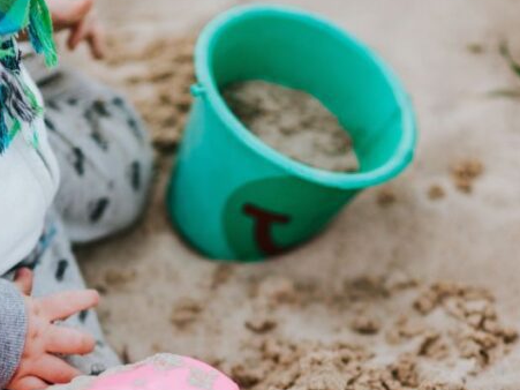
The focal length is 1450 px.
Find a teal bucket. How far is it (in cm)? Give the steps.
Pixel: (255, 174)
Edges: (201, 252), (347, 35)
Size in the image = sqrt((347 - 201)^2 + (252 - 35)^2) = 262 px
True size: about 15.8 cm
Depth = focal length * true size / size in the image = 1450 * 15.8 / 262 = 87.4 cm
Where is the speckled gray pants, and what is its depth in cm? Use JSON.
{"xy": [77, 214], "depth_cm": 85.9}
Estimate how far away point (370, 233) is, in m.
0.91
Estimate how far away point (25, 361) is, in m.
0.73
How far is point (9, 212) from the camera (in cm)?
74.2
